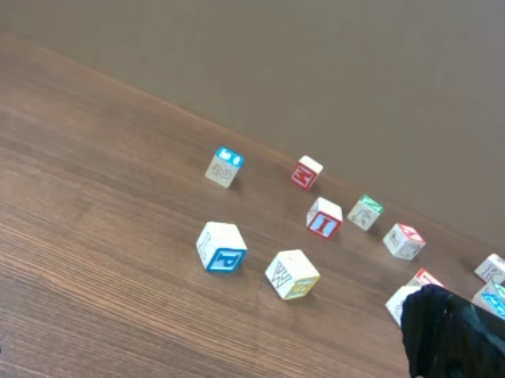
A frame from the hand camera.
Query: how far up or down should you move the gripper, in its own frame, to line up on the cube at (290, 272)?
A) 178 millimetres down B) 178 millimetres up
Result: A)
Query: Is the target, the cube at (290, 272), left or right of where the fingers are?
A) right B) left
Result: A)
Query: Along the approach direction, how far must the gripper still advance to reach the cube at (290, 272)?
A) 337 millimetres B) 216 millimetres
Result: B)
